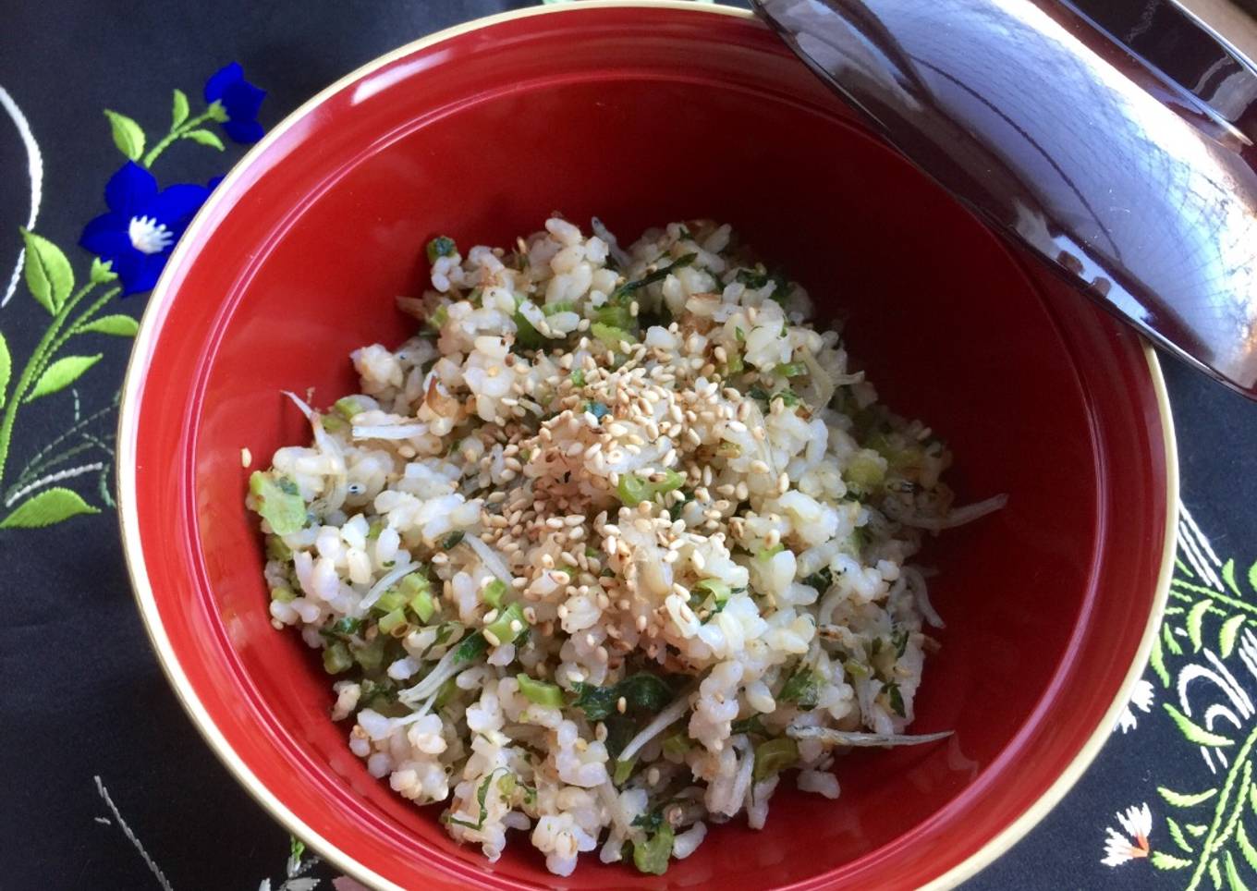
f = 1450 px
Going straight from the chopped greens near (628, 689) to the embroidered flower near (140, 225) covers 12.4 centimetres.
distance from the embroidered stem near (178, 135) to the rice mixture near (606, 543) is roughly 11.8 centimetres
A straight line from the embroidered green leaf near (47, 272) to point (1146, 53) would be 18.4 centimetres long.
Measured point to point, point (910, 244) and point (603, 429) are 6.0 centimetres apart.
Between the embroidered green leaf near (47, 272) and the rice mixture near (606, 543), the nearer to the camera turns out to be the rice mixture.
